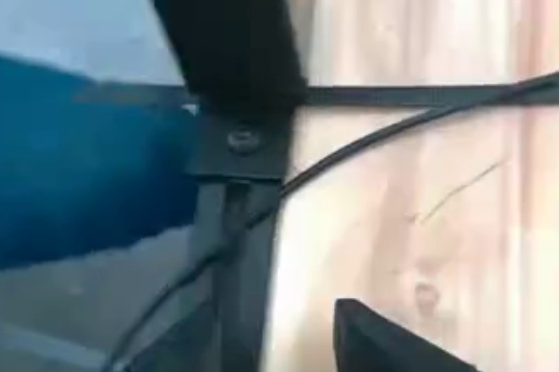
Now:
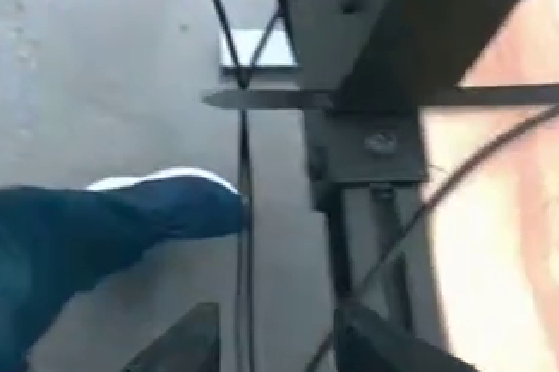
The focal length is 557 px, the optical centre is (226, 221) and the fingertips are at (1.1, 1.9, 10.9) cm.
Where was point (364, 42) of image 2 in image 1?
[168, 37]
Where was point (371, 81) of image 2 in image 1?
[212, 78]
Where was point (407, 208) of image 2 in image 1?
[256, 206]
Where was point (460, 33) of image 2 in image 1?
[253, 28]
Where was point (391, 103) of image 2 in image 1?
[260, 101]
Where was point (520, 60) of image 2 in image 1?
[425, 59]
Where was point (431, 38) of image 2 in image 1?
[229, 34]
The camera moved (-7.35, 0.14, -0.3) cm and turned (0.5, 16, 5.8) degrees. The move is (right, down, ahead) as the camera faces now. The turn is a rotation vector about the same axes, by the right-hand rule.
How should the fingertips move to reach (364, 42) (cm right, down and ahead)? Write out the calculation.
In image 1: (168, 37)
Lens distortion: small
Without the rotation = (168, 37) rotated by (-0.5, -16, -5.8) degrees = (-18, 44)
Parallax in x = -18 - 364 = -382 px
Pixels from centre = -18 - 226 = -244 px
Depth = (focal length * move right - pixels from centre * move ahead) / parallax = (557 * (-7.35) - (-244) * (-0.3)) / (-382) = (-4093.95 - 73.2) / (-382) = -4167.15 / (-382) = 10.9 cm
Right of the camera = (x - centre x) * depth / focal length = (364 - 226) * 10.9 / 557 = 2.7 cm
Down from the camera = (y - centre y) * depth / focal length = (42 - 221) * 10.9 / 557 = -3.5 cm
From the fingertips = (right, down, depth) - fingertips = (2.7, -3.5, 10.9) - (1.1, 1.9, 10.9) = (1.6, -5.4, 0.0) cm
Is that point where the fingertips would close? no
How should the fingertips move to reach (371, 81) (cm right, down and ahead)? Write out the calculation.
In image 1: (212, 78)
Lens distortion: small
Without the rotation = (212, 78) rotated by (-0.5, -16, -5.8) degrees = (36, 86)
Parallax in x = 36 - 371 = -335 px
Pixels from centre = 36 - 226 = -190 px
Depth = (focal length * move right - pixels from centre * move ahead) / parallax = (557 * (-7.35) - (-190) * (-0.3)) / (-335) = (-4093.95 - 57) / (-335) = -4150.95 / (-335) = 12.4 cm
Right of the camera = (x - centre x) * depth / focal length = (371 - 226) * 12.4 / 557 = 3.2 cm
Down from the camera = (y - centre y) * depth / focal length = (81 - 221) * 12.4 / 557 = -3.1 cm
From the fingertips = (right, down, depth) - fingertips = (3.2, -3.1, 12.4) - (1.1, 1.9, 10.9) = (2.1, -5.0, 1.5) cm
Is that point where the fingertips would close? no
